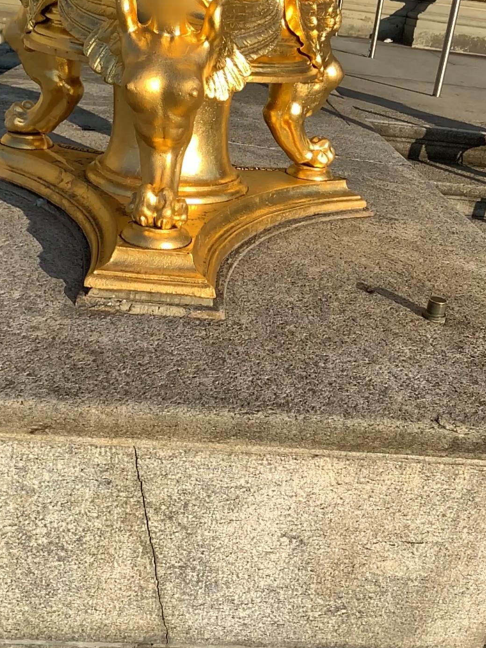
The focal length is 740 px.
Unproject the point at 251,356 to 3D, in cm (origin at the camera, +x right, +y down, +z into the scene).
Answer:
(1, 4, 102)

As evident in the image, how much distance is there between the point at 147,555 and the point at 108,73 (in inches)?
30.6

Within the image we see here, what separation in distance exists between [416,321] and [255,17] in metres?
0.56

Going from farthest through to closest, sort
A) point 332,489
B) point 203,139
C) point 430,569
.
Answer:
point 203,139 > point 430,569 > point 332,489

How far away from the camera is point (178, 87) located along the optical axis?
1.08 metres

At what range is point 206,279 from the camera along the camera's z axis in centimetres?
116

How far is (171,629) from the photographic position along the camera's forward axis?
123cm

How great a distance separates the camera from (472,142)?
3179mm

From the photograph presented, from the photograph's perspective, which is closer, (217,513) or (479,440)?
(479,440)

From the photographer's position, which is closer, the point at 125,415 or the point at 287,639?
the point at 125,415

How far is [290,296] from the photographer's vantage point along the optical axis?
1.22 metres

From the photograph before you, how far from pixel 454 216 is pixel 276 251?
27.0 inches

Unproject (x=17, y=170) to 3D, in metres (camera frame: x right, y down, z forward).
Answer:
(-0.47, -0.32, 1.57)

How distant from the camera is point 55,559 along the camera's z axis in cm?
115

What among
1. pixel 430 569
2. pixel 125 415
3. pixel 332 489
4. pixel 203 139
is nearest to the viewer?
pixel 125 415

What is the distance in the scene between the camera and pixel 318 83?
1.44m

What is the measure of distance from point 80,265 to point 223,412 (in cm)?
46

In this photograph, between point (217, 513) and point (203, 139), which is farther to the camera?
point (203, 139)

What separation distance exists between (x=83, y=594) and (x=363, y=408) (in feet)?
1.89

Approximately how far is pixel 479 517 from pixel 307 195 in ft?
2.52

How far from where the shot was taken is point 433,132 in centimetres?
319

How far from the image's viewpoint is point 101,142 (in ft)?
5.46

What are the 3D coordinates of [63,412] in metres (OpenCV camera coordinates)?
(-0.22, 0.11, 0.90)
